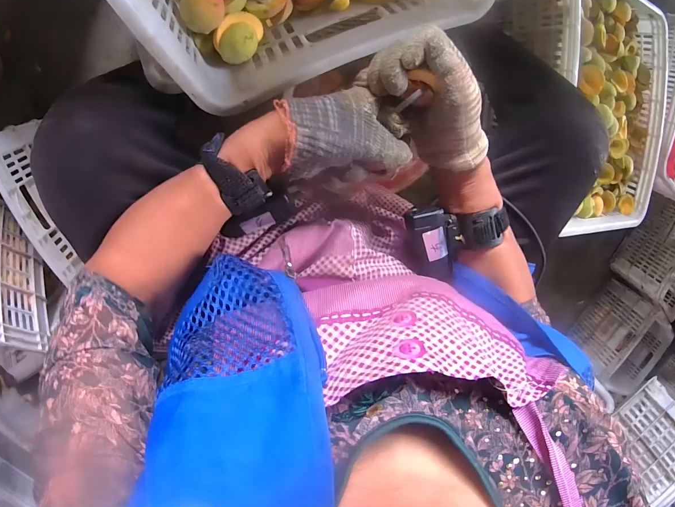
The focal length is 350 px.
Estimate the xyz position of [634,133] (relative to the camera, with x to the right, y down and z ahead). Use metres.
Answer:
(0.689, -0.255, 0.555)

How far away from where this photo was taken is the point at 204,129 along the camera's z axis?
1.027 feet

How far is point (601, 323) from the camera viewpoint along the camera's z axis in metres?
1.049

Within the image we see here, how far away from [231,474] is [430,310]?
0.149 m

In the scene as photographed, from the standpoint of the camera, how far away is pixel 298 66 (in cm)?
32.5

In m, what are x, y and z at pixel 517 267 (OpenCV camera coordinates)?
(0.174, 0.017, 0.309)

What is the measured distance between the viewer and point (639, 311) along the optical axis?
0.913 meters

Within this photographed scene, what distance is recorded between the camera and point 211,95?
0.309m

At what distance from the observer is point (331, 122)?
9.78 inches

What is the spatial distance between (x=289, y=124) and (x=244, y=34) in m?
0.166

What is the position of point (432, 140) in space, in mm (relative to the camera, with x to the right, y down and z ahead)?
(79, -93, 273)

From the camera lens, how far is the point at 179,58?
0.884 ft

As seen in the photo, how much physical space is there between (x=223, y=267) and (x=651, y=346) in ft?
5.112

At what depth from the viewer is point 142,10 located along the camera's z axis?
21.0 centimetres

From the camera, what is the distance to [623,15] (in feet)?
1.332
